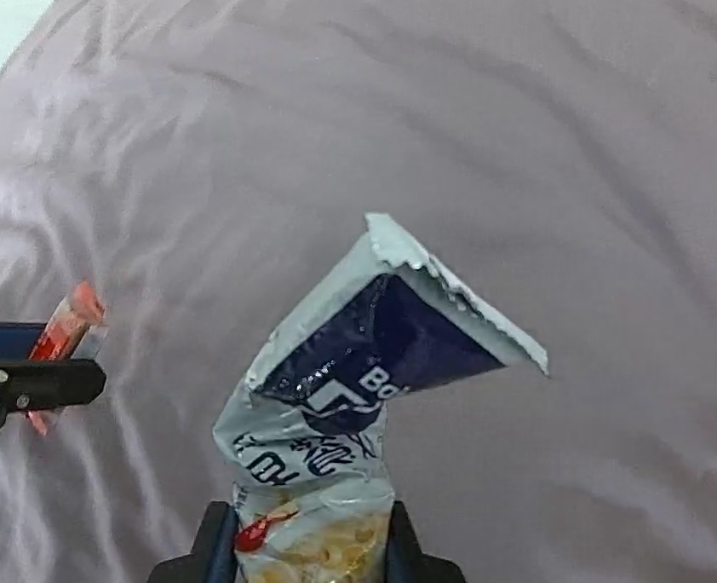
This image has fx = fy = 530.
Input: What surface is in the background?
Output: It is a wrinkled, plain greyish fabric.
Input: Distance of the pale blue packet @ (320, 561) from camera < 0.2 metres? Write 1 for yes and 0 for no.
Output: 1
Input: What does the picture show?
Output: A gripper holds a crumpled white and dark blue food packet over grey fabric, while another black gripper at the left holds a small red and clear wrapped item.
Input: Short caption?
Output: Grippers holding two packets
